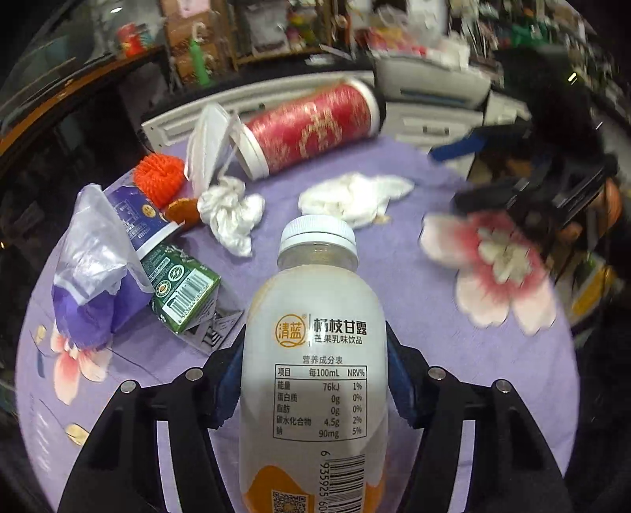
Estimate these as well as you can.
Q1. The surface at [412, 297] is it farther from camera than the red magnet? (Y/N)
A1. I can't see the red magnet here.

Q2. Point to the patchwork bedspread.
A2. I don't see the patchwork bedspread anywhere in the frame.

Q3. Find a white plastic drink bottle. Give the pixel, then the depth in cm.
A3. [314, 355], 6.5 centimeters

